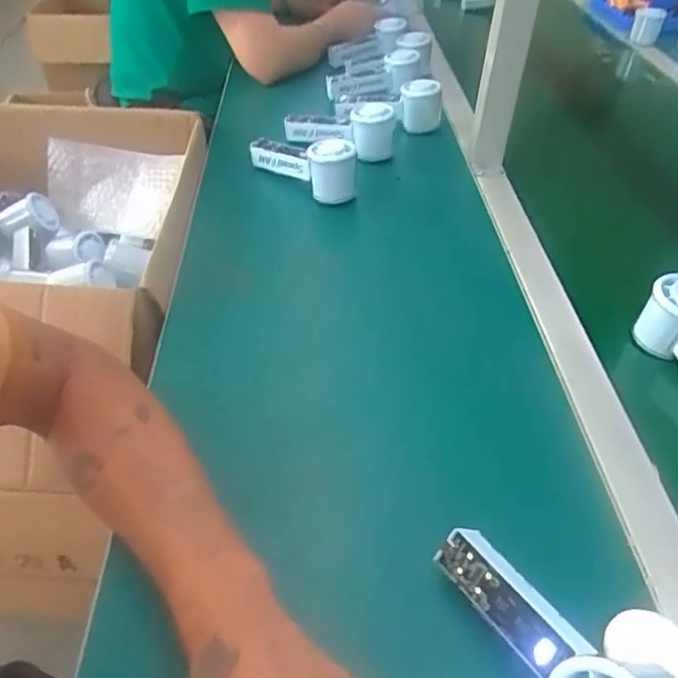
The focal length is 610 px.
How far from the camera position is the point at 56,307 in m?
0.56

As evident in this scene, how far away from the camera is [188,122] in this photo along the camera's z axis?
2.573 ft

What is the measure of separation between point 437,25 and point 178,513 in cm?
150.9

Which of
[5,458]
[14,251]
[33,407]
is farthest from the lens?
[14,251]

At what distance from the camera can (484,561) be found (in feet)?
1.19

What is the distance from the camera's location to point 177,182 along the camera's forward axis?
0.78m

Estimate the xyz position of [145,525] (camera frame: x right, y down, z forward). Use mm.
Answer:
(-113, 109, 359)

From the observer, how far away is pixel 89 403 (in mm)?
414

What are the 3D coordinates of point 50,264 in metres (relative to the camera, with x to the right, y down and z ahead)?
(-0.380, -0.098, 0.809)

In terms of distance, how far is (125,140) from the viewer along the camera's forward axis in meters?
0.83

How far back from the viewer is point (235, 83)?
1002 millimetres

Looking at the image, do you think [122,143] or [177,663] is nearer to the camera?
[177,663]

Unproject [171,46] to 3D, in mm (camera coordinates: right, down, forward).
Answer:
(-285, -497, 1040)

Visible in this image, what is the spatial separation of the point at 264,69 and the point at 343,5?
26.1cm

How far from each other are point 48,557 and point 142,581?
0.61 m

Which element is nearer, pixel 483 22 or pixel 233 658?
pixel 233 658

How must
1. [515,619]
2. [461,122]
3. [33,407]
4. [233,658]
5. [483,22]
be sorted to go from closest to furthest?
[233,658] → [515,619] → [33,407] → [461,122] → [483,22]

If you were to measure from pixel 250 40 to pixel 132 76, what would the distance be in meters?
0.26

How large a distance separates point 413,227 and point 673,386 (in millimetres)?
342

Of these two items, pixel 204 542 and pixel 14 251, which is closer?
pixel 204 542

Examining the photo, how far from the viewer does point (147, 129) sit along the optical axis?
825 mm

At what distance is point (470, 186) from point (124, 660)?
1.982 ft

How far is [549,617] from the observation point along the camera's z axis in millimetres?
334
